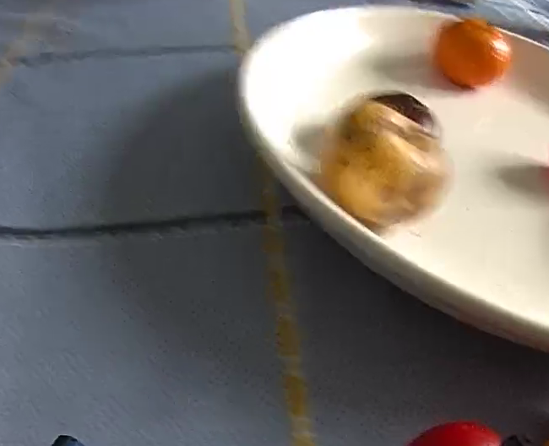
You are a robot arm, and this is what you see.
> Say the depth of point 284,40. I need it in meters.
About 0.247 metres.
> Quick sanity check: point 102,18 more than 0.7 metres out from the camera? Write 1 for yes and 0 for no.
0
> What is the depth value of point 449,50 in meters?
That's 0.277 metres.
